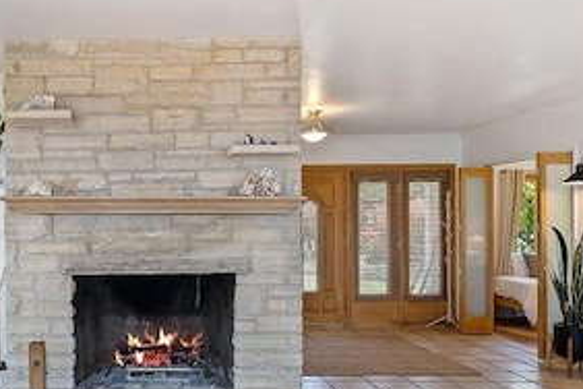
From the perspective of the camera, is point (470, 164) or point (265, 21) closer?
point (265, 21)

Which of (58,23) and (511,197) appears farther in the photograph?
(511,197)

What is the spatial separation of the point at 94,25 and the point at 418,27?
1821mm

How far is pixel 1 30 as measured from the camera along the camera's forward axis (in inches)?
139

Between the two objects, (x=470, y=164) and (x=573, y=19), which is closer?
(x=573, y=19)

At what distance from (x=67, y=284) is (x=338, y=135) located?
535cm

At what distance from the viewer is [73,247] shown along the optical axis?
3719mm

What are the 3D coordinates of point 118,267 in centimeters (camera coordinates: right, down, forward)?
(-98, 42, 372)

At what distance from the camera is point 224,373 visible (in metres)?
4.00

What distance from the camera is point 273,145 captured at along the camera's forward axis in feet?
12.6

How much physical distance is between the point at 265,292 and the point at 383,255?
507 cm

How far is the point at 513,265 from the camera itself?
9.52 meters

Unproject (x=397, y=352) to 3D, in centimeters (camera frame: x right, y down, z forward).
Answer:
(98, 156, 691)

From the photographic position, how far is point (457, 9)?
3.79 meters

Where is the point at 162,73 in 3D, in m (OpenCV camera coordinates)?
(-0.76, -0.70, 3.89)

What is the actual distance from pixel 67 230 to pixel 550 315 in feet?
15.5

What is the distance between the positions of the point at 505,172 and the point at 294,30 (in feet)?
20.6

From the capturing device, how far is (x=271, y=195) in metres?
3.84

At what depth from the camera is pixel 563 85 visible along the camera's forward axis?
6.01 m

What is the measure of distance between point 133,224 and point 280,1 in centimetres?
144

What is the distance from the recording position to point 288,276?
13.0 ft
